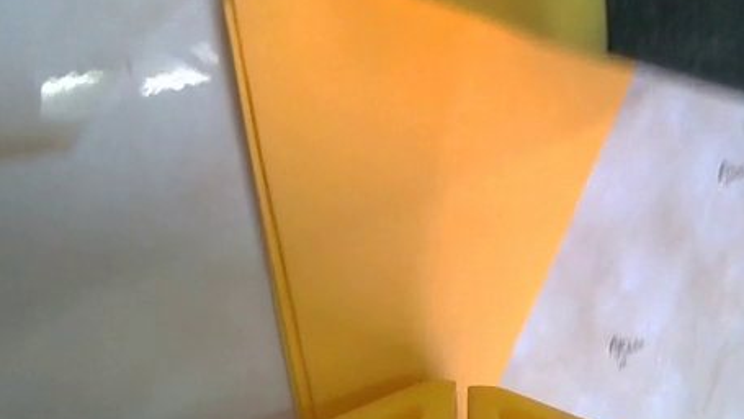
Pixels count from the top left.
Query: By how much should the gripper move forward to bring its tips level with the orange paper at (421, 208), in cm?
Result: 1.1 centimetres
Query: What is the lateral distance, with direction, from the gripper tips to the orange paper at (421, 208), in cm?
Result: Left 0.6 centimetres
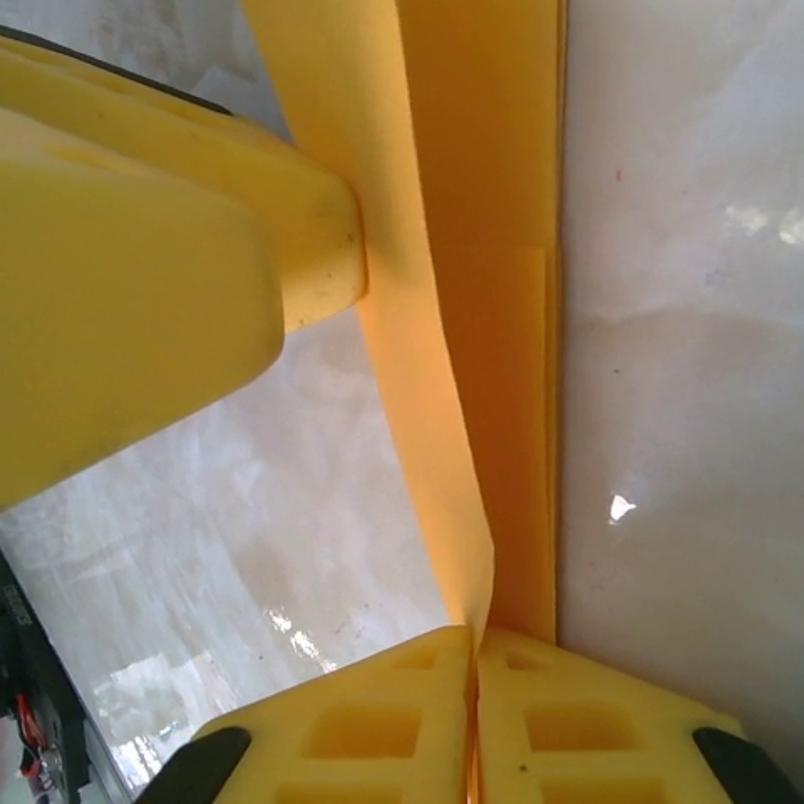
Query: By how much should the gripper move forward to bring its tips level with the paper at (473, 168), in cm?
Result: 0.7 centimetres
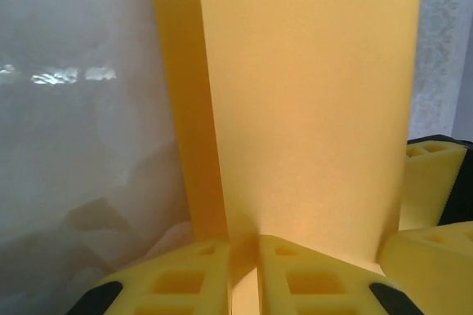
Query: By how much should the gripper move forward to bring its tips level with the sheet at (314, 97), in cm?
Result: 1.3 centimetres
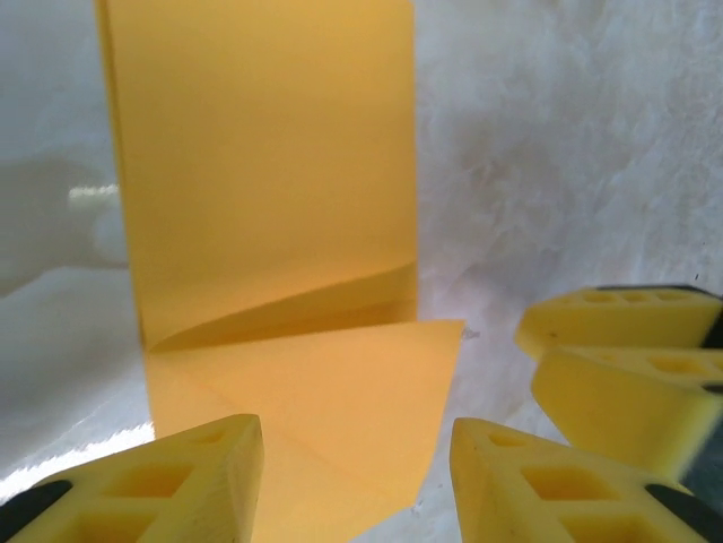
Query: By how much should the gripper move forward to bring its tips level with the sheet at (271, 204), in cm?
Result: 5.3 centimetres
